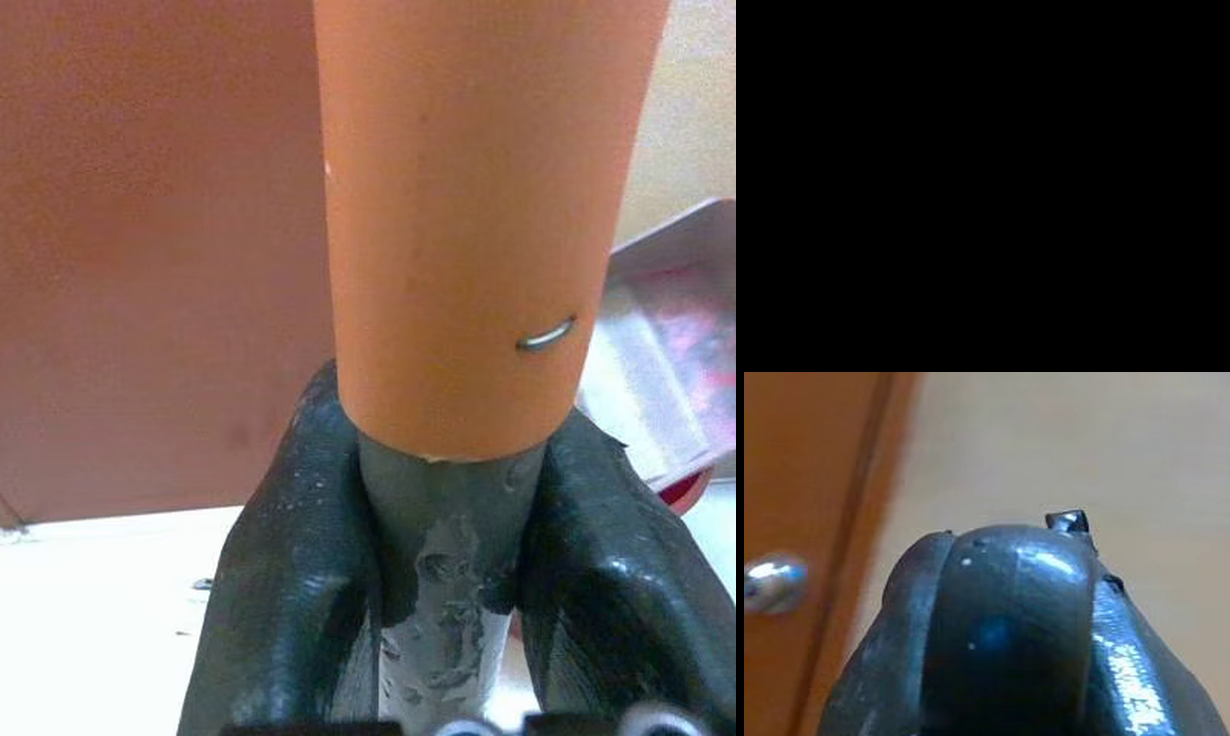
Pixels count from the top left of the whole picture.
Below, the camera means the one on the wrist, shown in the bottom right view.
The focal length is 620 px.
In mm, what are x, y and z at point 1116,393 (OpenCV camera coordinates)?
(111, -139, 536)

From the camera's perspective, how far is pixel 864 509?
1.872ft

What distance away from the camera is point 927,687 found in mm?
61

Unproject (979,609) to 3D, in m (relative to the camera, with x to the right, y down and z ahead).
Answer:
(-0.001, 0.005, 0.061)

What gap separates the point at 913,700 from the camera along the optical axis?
61 mm

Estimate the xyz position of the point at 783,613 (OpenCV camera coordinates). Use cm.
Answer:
(-19.5, 5.7, 59.1)

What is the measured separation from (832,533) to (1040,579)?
536mm

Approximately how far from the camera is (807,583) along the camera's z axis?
0.580m

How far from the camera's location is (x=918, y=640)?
2.64 inches

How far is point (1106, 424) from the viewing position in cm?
53.6

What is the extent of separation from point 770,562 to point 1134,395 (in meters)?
0.364

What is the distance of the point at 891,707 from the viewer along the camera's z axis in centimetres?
6.2

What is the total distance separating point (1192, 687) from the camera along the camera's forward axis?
69mm

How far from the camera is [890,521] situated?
0.577 m
